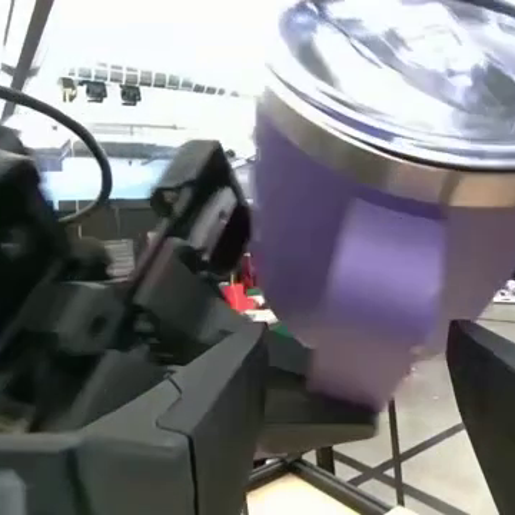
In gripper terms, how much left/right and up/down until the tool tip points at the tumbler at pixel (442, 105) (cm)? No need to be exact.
Right 2 cm, then up 5 cm
